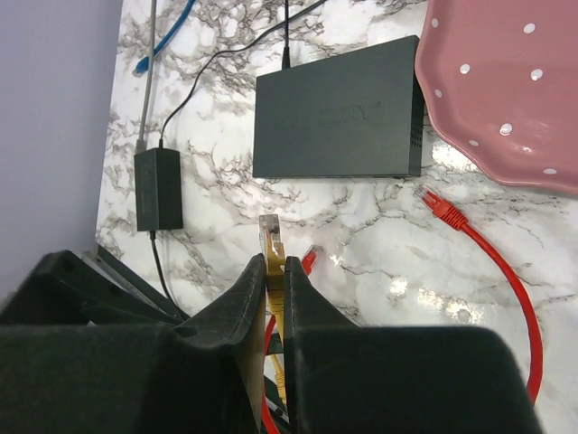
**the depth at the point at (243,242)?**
Depth: 396mm.

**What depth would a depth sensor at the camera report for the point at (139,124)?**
About 542mm from the camera.

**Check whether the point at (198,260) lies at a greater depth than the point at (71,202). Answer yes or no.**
No

